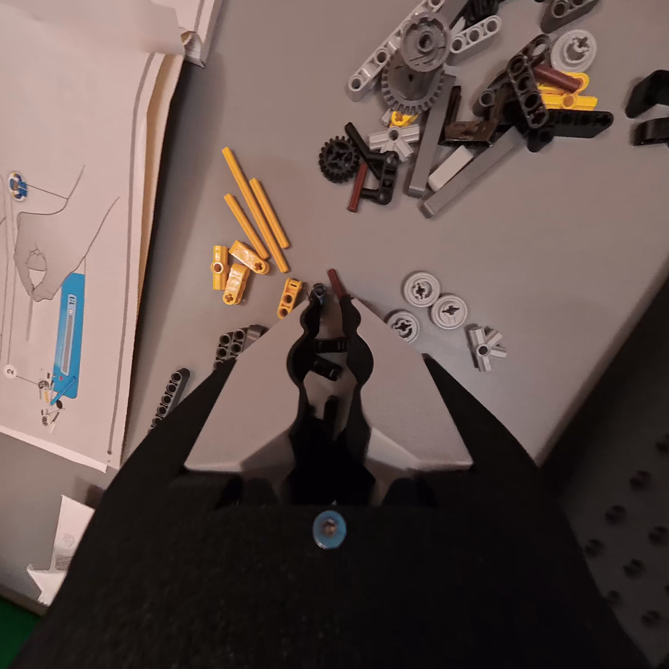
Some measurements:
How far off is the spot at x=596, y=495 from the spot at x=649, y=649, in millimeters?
94 mm

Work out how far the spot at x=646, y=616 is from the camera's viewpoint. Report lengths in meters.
0.147 m

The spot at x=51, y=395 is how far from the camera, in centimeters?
18.3 cm

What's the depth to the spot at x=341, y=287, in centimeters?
15.4 cm

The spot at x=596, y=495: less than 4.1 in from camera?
no

